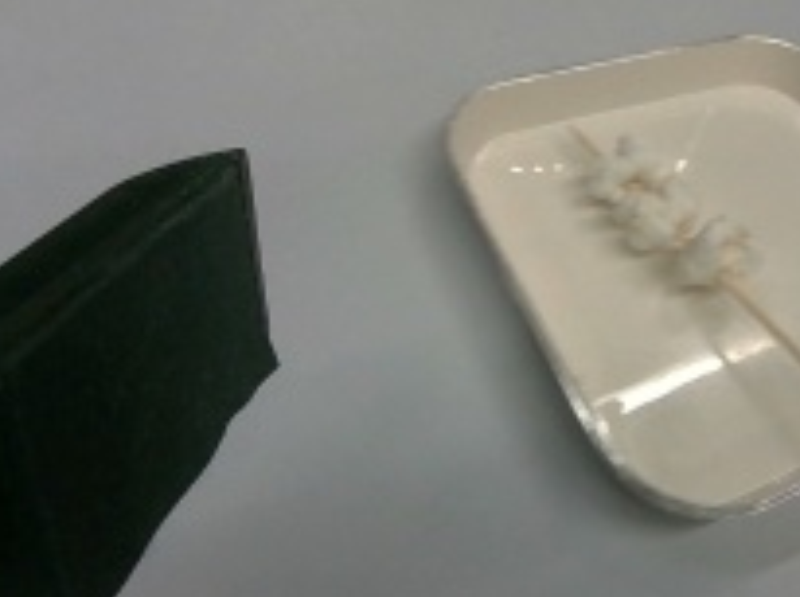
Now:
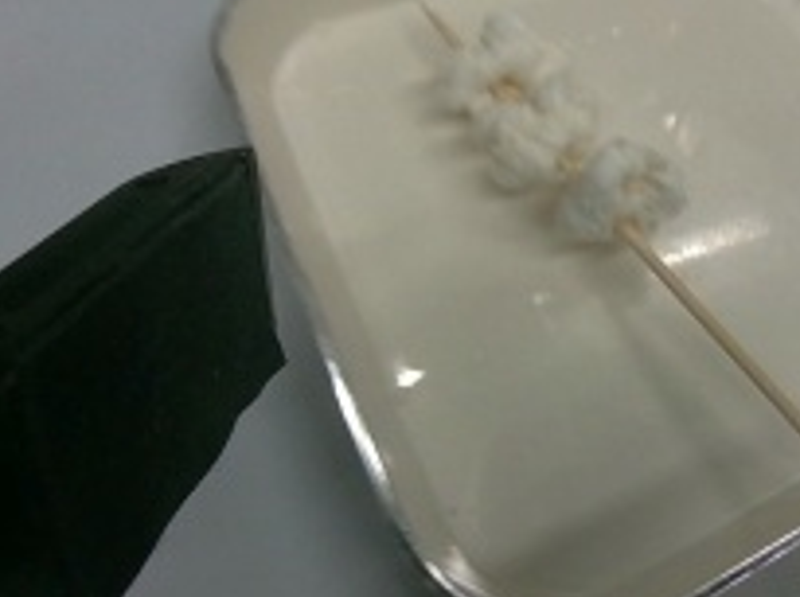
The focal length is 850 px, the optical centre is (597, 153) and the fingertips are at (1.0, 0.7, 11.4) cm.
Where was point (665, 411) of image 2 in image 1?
[749, 398]
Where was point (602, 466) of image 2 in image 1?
[712, 429]
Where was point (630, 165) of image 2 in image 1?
[727, 234]
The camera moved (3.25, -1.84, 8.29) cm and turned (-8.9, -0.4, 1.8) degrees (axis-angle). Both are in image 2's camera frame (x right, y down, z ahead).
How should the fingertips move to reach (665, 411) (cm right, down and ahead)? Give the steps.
In image 1: (749, 398)
Lens distortion: small
Corrected for the turn = (749, 398) rotated by (8.9, 0.4, -1.8) degrees = (756, 256)
Disparity in y = 256 - 411 = -155 px
Pixels from centre = 256 - 153 = 103 px
Depth = (focal length · move down - pixels from centre · move ahead) / disparity = (850 · (-1.84) - 103 · 8.29) / (-155) = (-1564 - 853.87) / (-155) = -2417.87 / (-155) = 15.6 cm
Right of the camera = (x - centre x) · depth / focal length = (665 - 597) · 15.6 / 850 = 1.2 cm
Down from the camera = (y - centre y) · depth / focal length = (411 - 153) · 15.6 / 850 = 4.7 cm
Offset = (right, down, depth) - fingertips = (1.2, 4.7, 15.6) - (1.0, 0.7, 11.4) = (0.2, 4.0, 4.2) cm
Between the fingers? no
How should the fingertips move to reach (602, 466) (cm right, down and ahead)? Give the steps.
In image 1: (712, 429)
Lens distortion: small
Corrected for the turn = (712, 429) rotated by (8.9, 0.4, -1.8) degrees = (720, 286)
Disparity in y = 286 - 466 = -180 px
Pixels from centre = 286 - 153 = 133 px
Depth = (focal length · move down - pixels from centre · move ahead) / disparity = (850 · (-1.84) - 133 · 8.29) / (-180) = (-1564 - 1102.57) / (-180) = -2666.57 / (-180) = 14.8 cm
Right of the camera = (x - centre x) · depth / focal length = (602 - 597) · 14.8 / 850 = 0.1 cm
Down from the camera = (y - centre y) · depth / focal length = (466 - 153) · 14.8 / 850 = 5.4 cm
Offset = (right, down, depth) - fingertips = (0.1, 5.4, 14.8) - (1.0, 0.7, 11.4) = (-0.9, 4.7, 3.4) cm
Between the fingers? no
